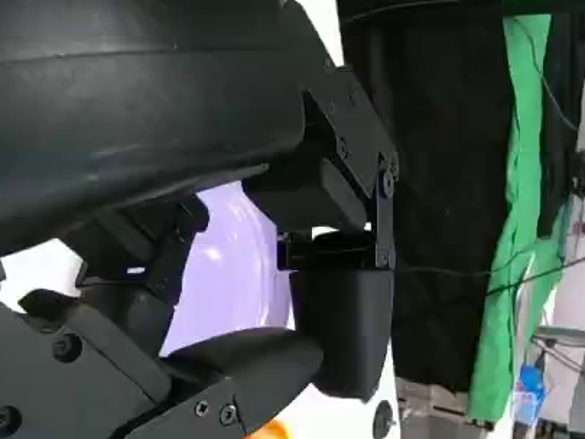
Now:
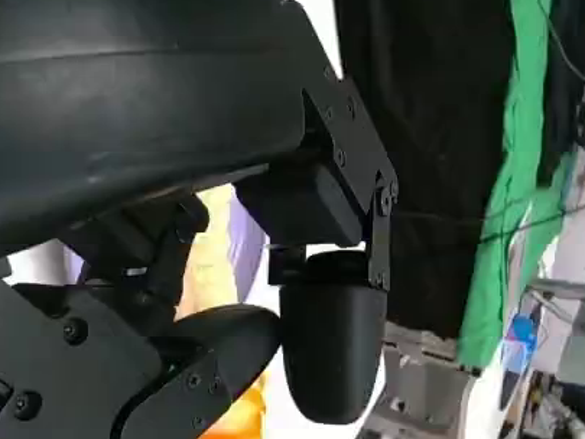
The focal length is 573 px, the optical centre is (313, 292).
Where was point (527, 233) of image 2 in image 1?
[532, 283]
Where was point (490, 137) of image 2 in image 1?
[491, 192]
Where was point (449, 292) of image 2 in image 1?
[458, 345]
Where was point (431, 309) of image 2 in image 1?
[439, 363]
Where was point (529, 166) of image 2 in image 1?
[531, 217]
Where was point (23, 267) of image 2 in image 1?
hidden
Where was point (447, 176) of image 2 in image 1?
[451, 230]
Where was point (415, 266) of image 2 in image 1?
[422, 320]
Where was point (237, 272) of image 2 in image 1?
hidden
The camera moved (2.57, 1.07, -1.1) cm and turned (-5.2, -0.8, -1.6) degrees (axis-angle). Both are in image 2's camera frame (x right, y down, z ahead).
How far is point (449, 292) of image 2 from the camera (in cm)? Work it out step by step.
Match in image 1: (458, 345)
Lens distortion: small
Corrected for the turn = (458, 345) rotated by (5.2, 0.8, 1.6) degrees = (465, 297)
Disparity in x = 465 - 449 = 16 px
Pixels from centre = 465 - 313 = 152 px
Depth = (focal length * move right - pixels from centre * move ahead) / disparity = (573 * 2.57 - 152 * (-1.1)) / 16 = (1472.61 - (-167.2)) / 16 = 1639.81 / 16 = 102.5 cm
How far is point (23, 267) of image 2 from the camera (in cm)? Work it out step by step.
Match in image 1: hidden, so can't triangulate
Depth by eye ≈ 31.5 cm
